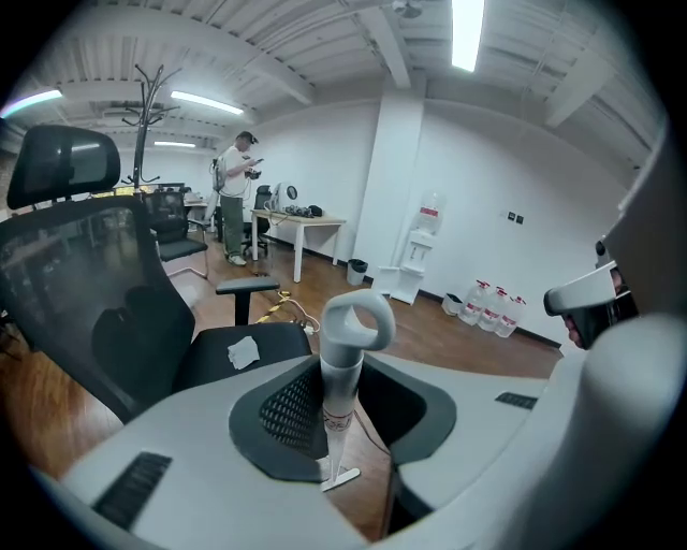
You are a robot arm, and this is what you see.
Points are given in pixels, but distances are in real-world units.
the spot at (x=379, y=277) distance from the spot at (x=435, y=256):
0.90 m.
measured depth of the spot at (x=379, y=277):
1.88 m.
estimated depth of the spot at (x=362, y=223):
2.18 m.
